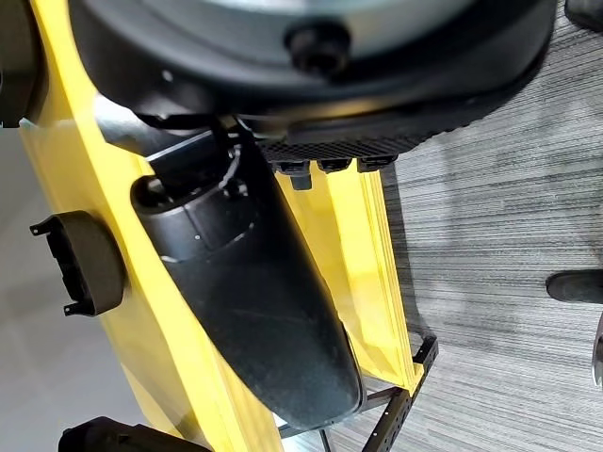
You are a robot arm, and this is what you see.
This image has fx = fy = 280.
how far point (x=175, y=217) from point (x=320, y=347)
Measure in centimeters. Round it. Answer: Somewhere around 5 centimeters.
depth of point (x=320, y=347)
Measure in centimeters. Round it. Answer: It's roughly 8 centimeters from the lens.
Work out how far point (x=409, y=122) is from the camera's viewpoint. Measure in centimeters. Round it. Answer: Close to 6 centimeters.
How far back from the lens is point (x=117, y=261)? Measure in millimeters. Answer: 356 millimeters.
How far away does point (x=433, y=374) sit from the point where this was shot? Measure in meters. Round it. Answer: Roughly 0.80 meters from the viewpoint.
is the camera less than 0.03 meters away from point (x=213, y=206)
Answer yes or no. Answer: no
